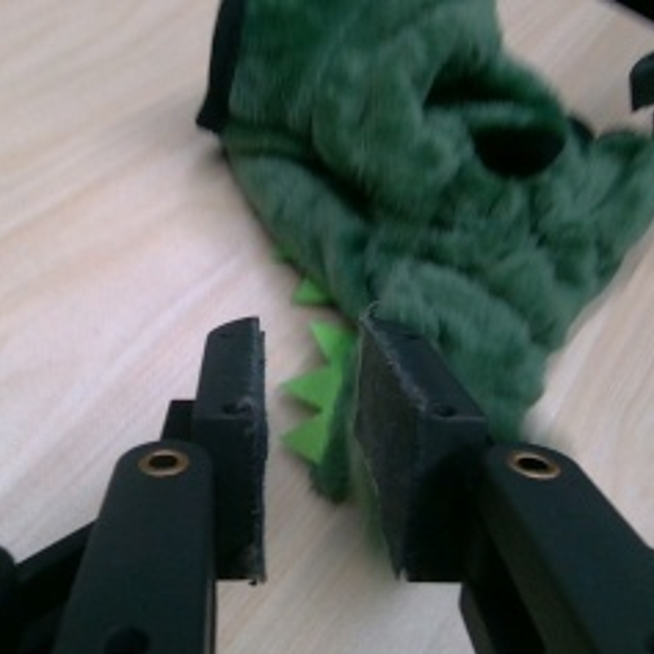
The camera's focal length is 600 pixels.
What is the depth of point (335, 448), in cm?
17.9
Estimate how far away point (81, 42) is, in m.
0.270
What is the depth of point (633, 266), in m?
0.257
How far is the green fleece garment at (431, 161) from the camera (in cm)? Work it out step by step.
Physical span ≈ 9.7 cm
Opposite edges: (326, 290), (514, 62)
Span in pixels = √((514 - 326)² + (290 - 62)²) = 296 px
Distance from the camera = focal length × physical span / span in pixels = 600 × 9.7 / 296 = 19.7 cm
